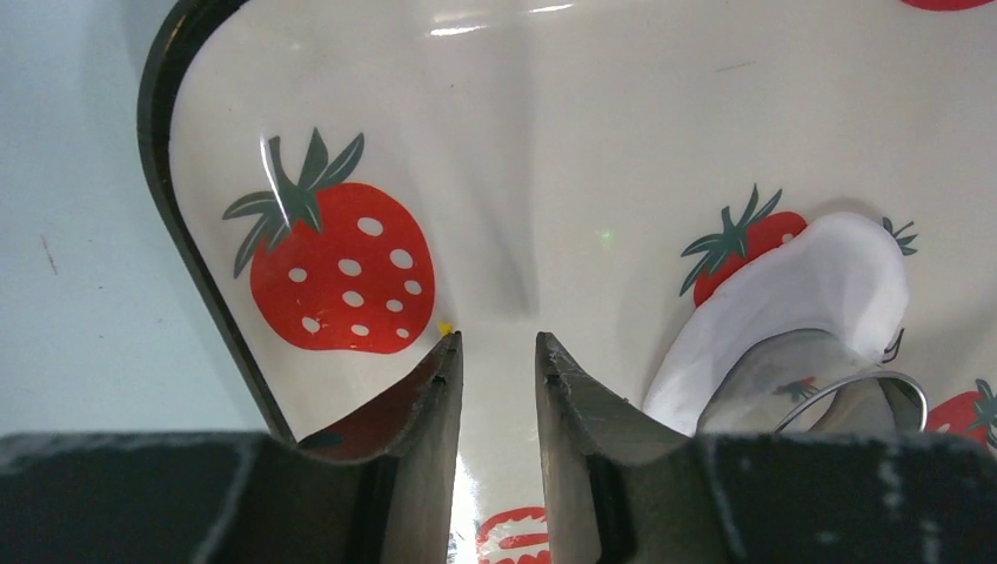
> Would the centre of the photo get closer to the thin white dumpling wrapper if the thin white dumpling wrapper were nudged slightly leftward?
Yes
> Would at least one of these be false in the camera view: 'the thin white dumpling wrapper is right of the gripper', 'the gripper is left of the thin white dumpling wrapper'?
No
